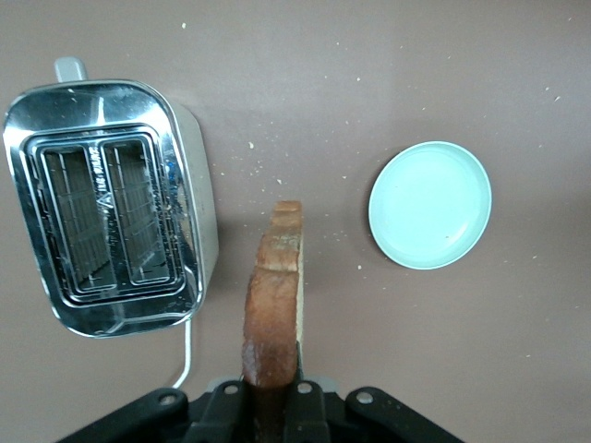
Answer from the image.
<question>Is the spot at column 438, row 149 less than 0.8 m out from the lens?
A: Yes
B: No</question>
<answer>A: Yes</answer>
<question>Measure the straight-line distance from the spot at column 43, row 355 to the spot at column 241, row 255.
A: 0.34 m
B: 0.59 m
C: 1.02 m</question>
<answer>A: 0.34 m</answer>
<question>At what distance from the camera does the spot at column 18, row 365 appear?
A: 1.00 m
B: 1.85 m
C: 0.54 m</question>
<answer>C: 0.54 m</answer>
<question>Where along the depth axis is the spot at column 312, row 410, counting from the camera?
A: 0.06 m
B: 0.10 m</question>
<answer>B: 0.10 m</answer>
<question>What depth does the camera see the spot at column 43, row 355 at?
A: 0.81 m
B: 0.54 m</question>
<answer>B: 0.54 m</answer>
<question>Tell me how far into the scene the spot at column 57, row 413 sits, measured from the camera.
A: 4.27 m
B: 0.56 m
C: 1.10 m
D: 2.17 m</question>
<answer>B: 0.56 m</answer>
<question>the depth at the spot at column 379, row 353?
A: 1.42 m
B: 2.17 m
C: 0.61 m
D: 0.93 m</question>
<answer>C: 0.61 m</answer>
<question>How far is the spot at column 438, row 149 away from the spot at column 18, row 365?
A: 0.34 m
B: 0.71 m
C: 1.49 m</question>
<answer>B: 0.71 m</answer>
